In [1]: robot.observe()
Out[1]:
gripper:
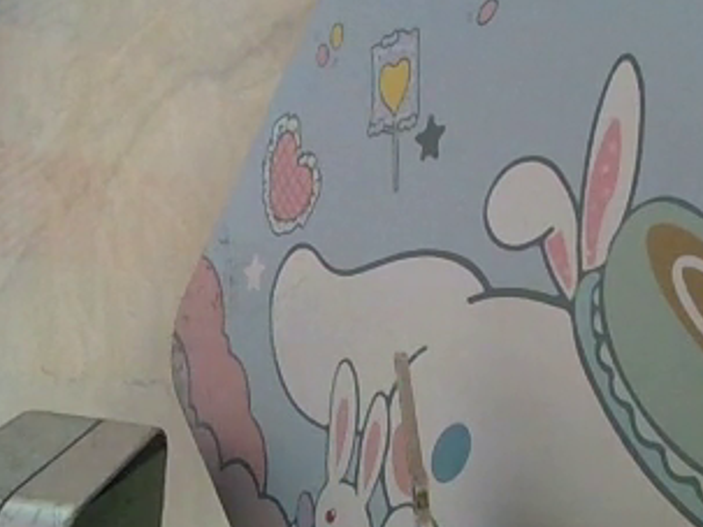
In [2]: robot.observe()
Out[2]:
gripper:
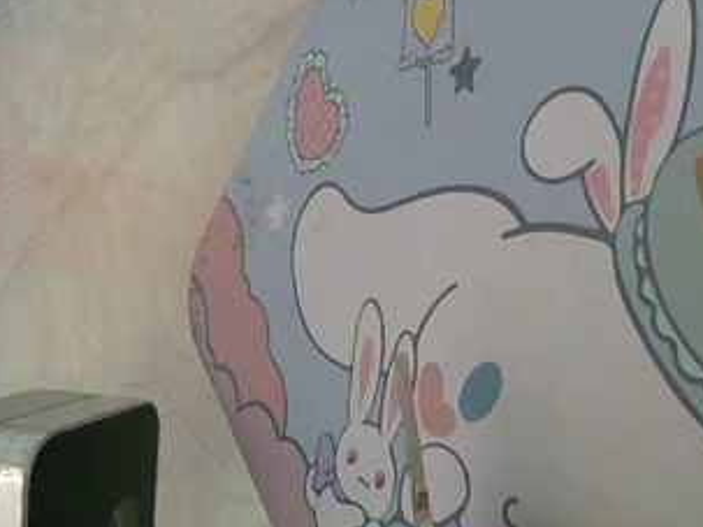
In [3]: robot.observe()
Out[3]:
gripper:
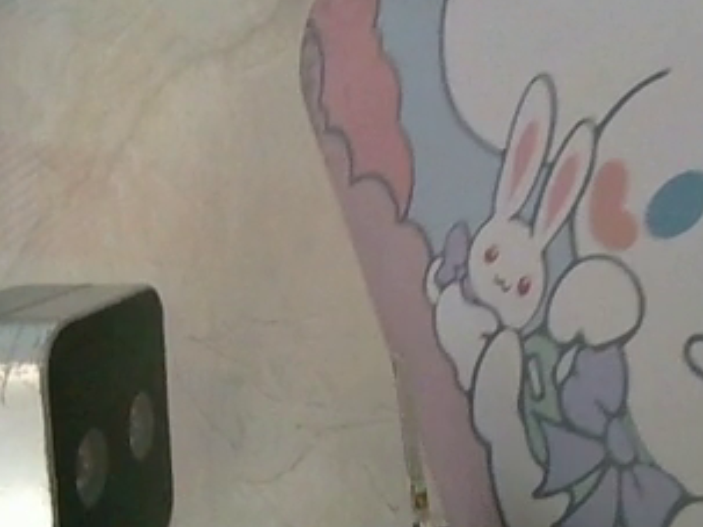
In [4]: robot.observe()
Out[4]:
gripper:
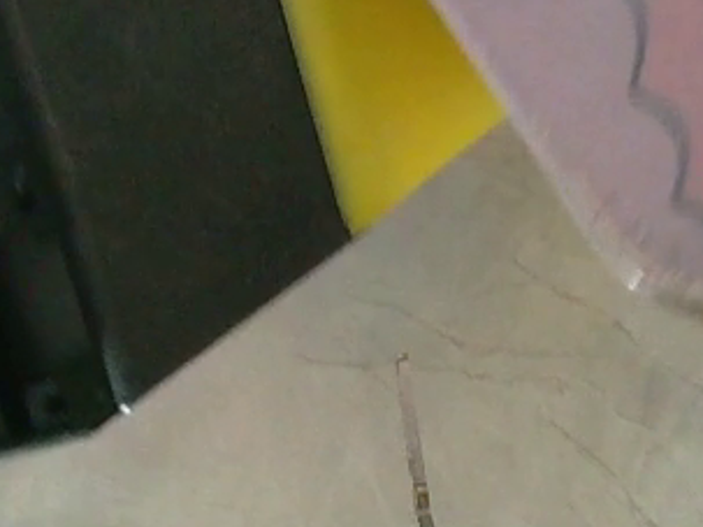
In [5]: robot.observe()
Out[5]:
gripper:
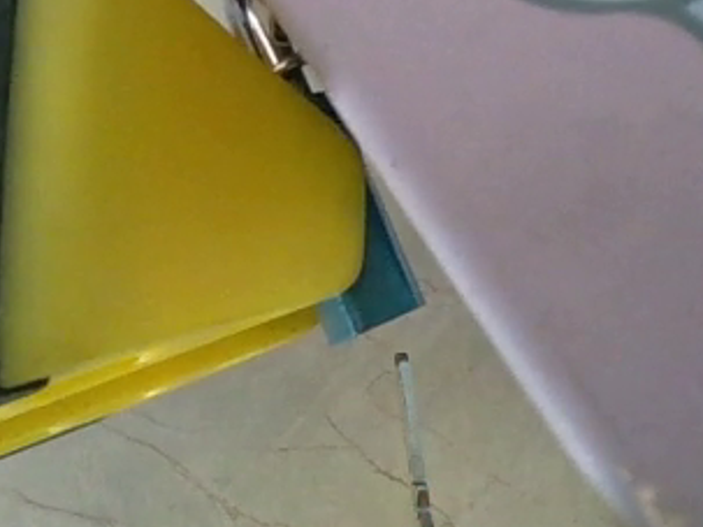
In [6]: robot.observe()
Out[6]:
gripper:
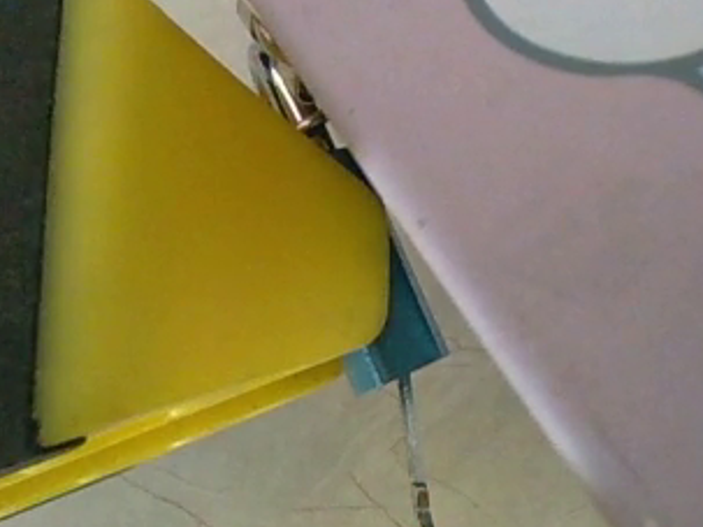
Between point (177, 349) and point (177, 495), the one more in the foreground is point (177, 349).
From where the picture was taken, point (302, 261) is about 79 millimetres away.
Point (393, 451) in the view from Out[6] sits 145 millimetres from the camera.
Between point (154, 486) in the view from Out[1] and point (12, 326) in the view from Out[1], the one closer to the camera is point (154, 486) in the view from Out[1].
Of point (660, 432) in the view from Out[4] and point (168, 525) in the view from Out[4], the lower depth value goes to point (660, 432) in the view from Out[4].
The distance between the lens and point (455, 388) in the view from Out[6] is 143 millimetres.
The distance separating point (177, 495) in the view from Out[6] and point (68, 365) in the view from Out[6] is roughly 110 millimetres.
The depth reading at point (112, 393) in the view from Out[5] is 94 millimetres.
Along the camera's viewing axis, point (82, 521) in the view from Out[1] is 121 millimetres out.
